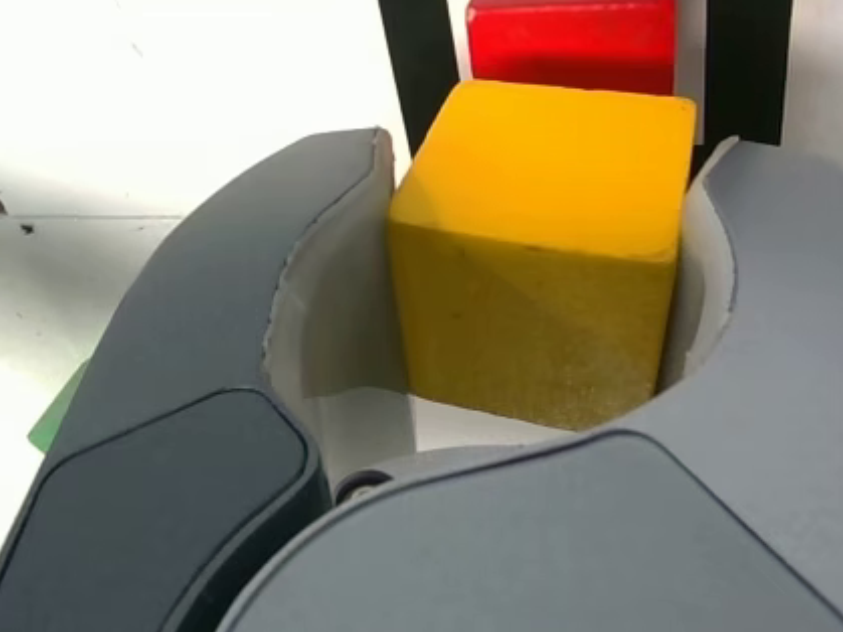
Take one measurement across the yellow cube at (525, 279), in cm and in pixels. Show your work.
Real size ≈ 5.3 cm
Opposite edges: (507, 415), (553, 86)
Size in the image = √((553 - 507)² + (415 - 86)²) = 332 px
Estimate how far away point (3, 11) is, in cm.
23.7
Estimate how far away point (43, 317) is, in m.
0.32
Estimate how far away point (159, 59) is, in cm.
23.2
